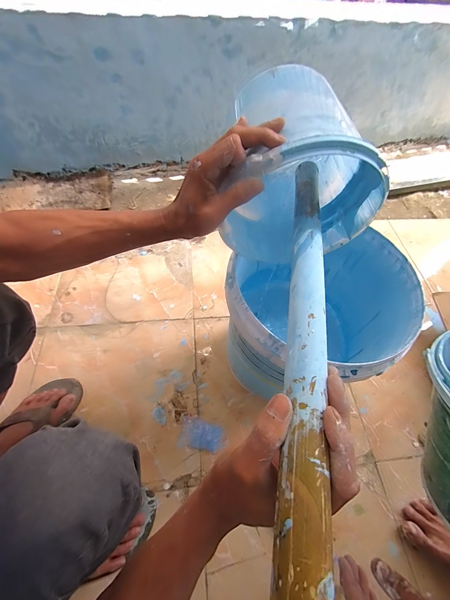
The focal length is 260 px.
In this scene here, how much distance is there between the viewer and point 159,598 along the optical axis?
8.79 inches

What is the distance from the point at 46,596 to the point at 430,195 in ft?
5.268

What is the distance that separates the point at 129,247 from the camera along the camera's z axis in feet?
1.100

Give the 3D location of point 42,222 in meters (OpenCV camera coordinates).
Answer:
(-0.214, -0.091, 0.301)

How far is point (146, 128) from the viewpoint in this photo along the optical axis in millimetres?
973

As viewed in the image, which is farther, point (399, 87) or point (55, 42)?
point (399, 87)

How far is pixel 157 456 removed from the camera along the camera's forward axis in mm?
577

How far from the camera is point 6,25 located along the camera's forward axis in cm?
67.0

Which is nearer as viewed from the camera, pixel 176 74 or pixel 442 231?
pixel 176 74

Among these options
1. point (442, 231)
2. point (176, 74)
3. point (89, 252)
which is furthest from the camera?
point (442, 231)

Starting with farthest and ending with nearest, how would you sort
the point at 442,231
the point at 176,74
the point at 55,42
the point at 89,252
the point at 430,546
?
the point at 442,231, the point at 176,74, the point at 55,42, the point at 430,546, the point at 89,252

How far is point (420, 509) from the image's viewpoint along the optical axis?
54.2 cm

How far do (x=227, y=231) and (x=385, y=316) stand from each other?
13.27 inches

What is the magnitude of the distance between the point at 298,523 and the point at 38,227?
0.367 m

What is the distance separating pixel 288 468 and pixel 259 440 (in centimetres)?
2.4

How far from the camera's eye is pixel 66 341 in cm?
69.2

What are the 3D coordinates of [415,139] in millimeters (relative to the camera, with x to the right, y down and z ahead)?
(998, -839, 1346)

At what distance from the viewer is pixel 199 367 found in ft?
2.227

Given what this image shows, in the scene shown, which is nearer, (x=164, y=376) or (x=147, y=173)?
(x=164, y=376)

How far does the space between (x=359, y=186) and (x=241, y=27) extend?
0.849 metres

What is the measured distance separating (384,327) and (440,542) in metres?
0.446

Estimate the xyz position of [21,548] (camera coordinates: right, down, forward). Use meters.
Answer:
(-0.151, 0.185, 0.191)

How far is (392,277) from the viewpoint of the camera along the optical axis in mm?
466
